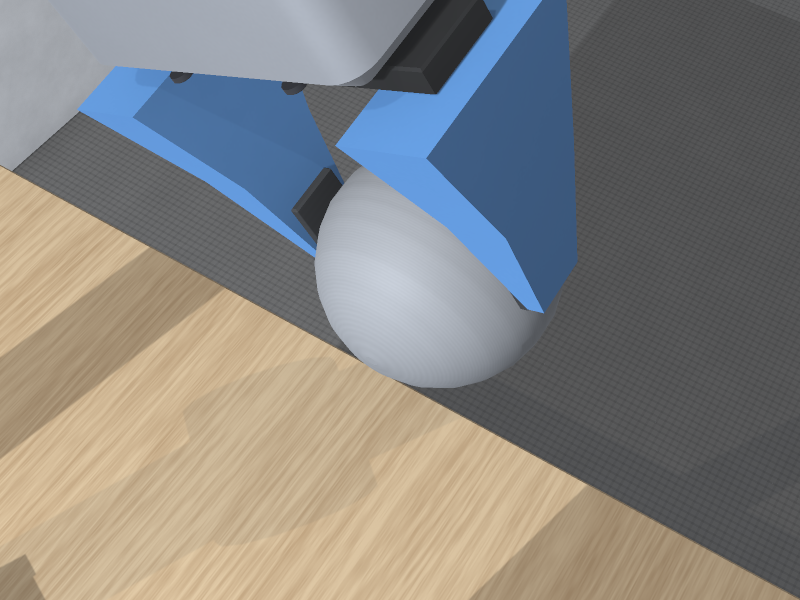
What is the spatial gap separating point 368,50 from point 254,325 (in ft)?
1.620

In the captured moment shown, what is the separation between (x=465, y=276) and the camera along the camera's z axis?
0.253 m

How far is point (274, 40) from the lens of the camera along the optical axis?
200mm

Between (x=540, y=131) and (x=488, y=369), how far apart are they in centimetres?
6.5

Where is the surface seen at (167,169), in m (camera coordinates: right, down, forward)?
(-0.329, -0.184, 1.741)

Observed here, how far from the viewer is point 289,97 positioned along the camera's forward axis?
11.02 inches

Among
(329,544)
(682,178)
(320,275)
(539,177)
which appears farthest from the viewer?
(682,178)

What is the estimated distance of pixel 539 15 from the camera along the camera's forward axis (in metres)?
0.209

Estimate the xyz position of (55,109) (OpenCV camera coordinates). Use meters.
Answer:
(-0.487, -0.269, 1.741)

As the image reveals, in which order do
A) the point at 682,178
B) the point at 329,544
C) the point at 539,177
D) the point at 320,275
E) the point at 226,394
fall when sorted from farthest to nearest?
the point at 682,178
the point at 226,394
the point at 329,544
the point at 320,275
the point at 539,177

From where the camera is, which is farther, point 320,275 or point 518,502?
point 518,502

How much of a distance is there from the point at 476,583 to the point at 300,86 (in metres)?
0.423

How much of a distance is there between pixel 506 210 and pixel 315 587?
40.6cm

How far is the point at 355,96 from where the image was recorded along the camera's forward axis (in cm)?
185.0

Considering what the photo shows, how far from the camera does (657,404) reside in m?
1.547

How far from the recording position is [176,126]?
26.0 centimetres

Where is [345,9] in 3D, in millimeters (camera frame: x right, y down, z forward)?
(-9, -46, 193)

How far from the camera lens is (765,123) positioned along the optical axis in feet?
6.114

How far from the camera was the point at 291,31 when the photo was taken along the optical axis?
0.195 m

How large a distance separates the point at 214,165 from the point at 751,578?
434mm

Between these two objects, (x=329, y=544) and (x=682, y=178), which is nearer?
(x=329, y=544)

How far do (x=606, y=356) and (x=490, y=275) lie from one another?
1.358m

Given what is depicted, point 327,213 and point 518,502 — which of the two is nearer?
point 327,213
